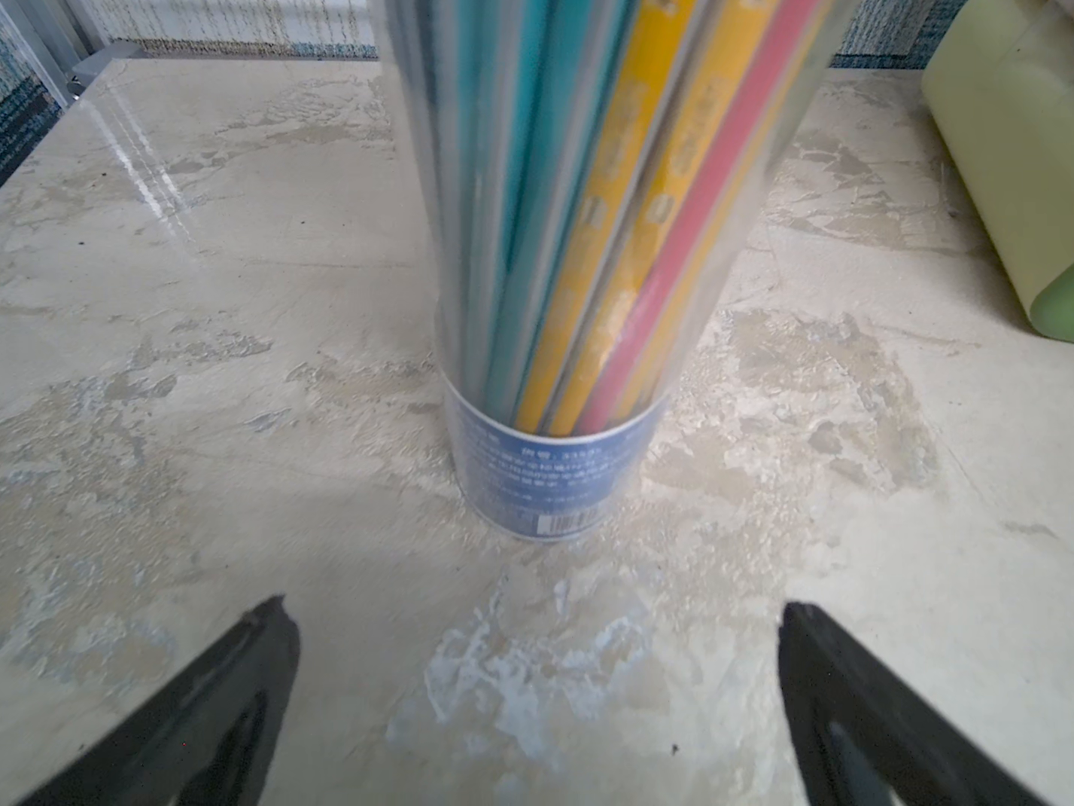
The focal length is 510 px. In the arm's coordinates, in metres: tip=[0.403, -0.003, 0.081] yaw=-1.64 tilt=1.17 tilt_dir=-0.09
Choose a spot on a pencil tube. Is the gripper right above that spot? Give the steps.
Pencil tube: at (586, 215)
Where the gripper would land: (533, 685)
Error right in the image ≈ 0.004 m
Error up in the image ≈ 0.035 m
Image right, in the arm's axes = (cos(yaw), sin(yaw)) = (cos(-1.64), sin(-1.64)) = (-0.069, -0.998)
Image up, in the arm's axes = (-sin(yaw), cos(yaw)) = (0.998, -0.069)
Move = error right × image right + error up × image up = 0.004 × (-0.069, -0.998) + 0.035 × (0.998, -0.069) = (0.035, -0.006) m
New position = tip + move = (0.403, -0.003) + (0.035, -0.006) = (0.438, -0.009) m
Distance to move = √(0.035² + (-0.006)²) = 0.036 m
Lined up (within 0.02 m)? 0.036 ≥ 0.02, so no
